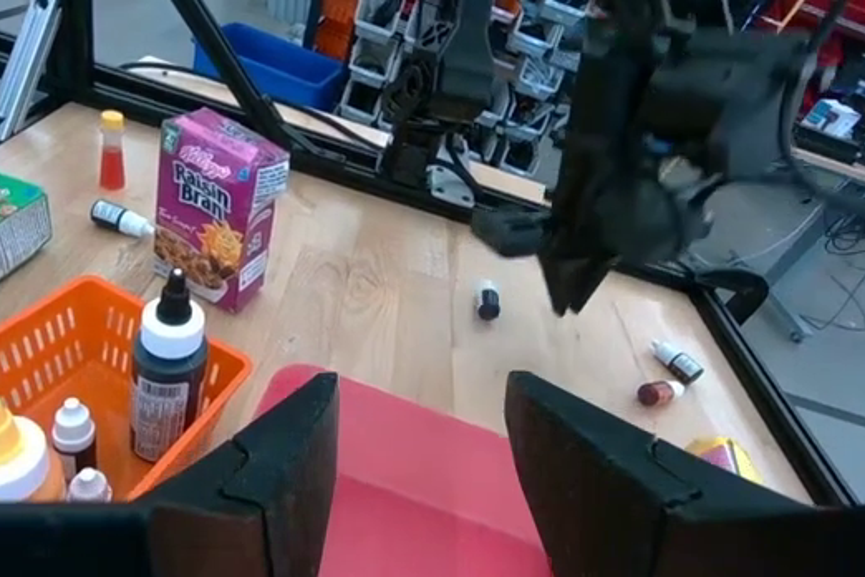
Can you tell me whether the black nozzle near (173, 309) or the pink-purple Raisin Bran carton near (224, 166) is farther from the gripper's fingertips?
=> The pink-purple Raisin Bran carton
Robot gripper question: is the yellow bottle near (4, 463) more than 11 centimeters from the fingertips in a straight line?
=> Yes
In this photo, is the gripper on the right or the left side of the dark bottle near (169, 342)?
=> Right
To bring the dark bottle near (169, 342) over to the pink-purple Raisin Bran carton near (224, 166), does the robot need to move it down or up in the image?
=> Up
